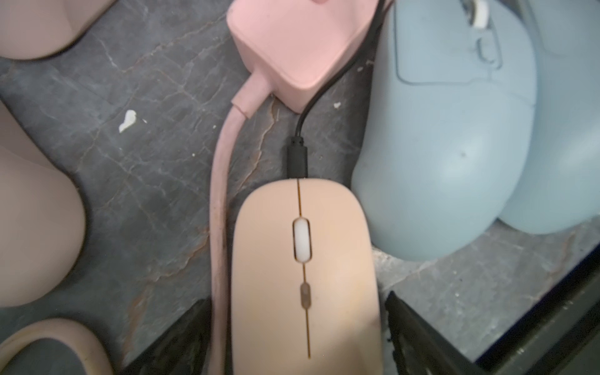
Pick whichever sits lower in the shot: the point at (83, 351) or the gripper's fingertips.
The point at (83, 351).

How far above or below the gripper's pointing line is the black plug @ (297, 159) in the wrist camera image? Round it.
Up by 5 cm.

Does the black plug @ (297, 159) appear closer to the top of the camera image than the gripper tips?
Yes.

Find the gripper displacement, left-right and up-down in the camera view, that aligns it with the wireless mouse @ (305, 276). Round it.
Right by 0 cm, up by 3 cm.

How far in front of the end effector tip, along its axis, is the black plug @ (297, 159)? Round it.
Roughly 3 cm.

